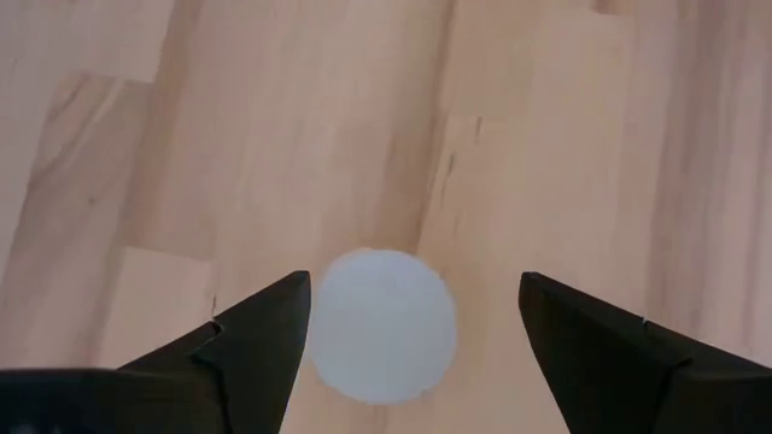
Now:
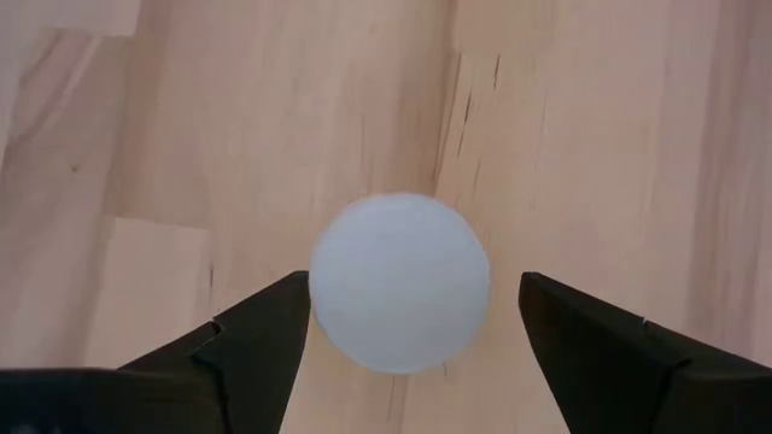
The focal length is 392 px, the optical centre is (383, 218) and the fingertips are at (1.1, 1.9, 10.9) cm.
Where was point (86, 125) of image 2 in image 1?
[105, 161]
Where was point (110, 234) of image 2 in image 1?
[121, 261]
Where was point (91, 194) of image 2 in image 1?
[105, 224]
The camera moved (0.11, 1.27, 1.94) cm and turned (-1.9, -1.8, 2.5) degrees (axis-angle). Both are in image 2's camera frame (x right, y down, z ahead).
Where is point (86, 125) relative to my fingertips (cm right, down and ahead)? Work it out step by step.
Same point in image 1: (105, 161)
Lens distortion: small
Corrected for the turn = (105, 161) rotated by (1.9, 1.8, -2.5) degrees = (119, 161)
Parallax in y = 161 - 125 = 36 px
Pixels from centre = 161 - 218 = -57 px
Depth = (focal length · move down - pixels from centre · move ahead) / parallax = (392 · 1.27 - (-57) · 1.94) / 36 = (497.84 - (-110.58)) / 36 = 608.42 / 36 = 16.9 cm
Right of the camera ≈ -13.0 cm
Down from the camera ≈ -4.1 cm
From the fingertips = (right, down, depth) - fingertips = (-13.0, -4.1, 16.9) - (1.1, 1.9, 10.9) = (-14.1, -6.0, 6.0) cm
Between the fingers? no
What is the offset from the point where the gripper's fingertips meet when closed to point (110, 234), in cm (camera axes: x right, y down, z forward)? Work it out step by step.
Same point in image 1: (121, 261)
Lens distortion: small
Corrected for the turn = (121, 261) rotated by (1.9, 1.8, -2.5) degrees = (141, 258)
Parallax in x = 141 - 110 = 31 px
Pixels from centre = 141 - 383 = -242 px
Depth = (focal length · move right - pixels from centre · move ahead) / parallax = (392 · 0.11 - (-242) · 1.94) / 31 = (43.12 - (-469.48)) / 31 = 512.6 / 31 = 16.5 cm
Right of the camera = (x - centre x) · depth / focal length = (110 - 383) · 16.5 / 392 = -11.5 cm
Down from the camera = (y - centre y) · depth / focal length = (234 - 218) · 16.5 / 392 = 0.7 cm
From the fingertips = (right, down, depth) - fingertips = (-11.5, 0.7, 16.5) - (1.1, 1.9, 10.9) = (-12.6, -1.2, 5.6) cm
Between the fingers? no
